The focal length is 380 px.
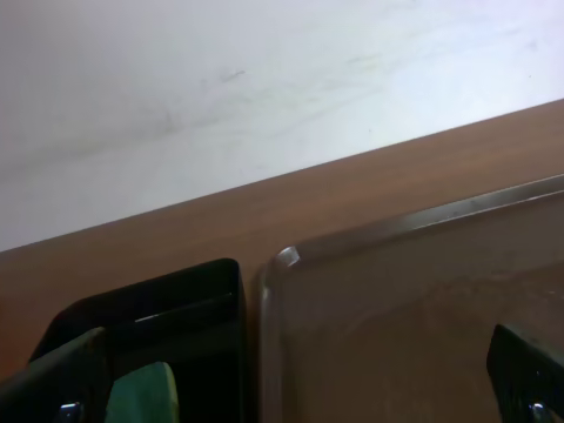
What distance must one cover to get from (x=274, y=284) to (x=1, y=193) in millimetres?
512

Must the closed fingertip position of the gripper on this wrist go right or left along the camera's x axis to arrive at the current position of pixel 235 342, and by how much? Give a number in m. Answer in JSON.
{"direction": "left", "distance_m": 0.045}

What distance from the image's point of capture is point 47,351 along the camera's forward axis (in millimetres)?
351

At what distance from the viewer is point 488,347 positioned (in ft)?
0.857

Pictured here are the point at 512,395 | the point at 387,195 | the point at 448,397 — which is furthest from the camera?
the point at 387,195

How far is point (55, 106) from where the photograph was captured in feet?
1.864

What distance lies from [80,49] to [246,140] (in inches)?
10.03

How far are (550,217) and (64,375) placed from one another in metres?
0.416

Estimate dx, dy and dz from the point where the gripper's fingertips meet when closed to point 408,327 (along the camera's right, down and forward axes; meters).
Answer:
(0.095, 0.058, 0.201)

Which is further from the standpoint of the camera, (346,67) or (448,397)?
(346,67)

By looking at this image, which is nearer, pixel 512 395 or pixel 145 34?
pixel 512 395

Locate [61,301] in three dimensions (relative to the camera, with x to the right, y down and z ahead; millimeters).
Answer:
(-272, 111, 485)

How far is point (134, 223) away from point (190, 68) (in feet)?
0.853

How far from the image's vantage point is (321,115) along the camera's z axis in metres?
0.591

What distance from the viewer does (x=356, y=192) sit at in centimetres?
51.5

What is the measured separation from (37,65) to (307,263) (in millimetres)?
466

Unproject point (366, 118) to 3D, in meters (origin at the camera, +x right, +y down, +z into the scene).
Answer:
(0.133, -0.147, 0.596)

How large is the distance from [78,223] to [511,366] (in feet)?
2.301

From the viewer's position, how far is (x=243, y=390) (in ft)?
0.872

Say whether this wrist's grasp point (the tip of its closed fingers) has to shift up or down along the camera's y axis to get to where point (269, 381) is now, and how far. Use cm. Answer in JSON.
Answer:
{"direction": "down", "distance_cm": 9.1}

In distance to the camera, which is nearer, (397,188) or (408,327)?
(408,327)

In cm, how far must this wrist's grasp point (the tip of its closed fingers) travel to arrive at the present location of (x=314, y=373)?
20.9

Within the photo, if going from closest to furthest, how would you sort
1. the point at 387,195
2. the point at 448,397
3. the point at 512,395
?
1. the point at 512,395
2. the point at 448,397
3. the point at 387,195

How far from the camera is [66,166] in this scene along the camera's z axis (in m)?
0.611

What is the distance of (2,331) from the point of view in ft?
1.530

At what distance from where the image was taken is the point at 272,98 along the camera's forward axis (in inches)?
22.63

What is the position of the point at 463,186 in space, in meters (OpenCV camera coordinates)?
(0.224, -0.031, 0.456)
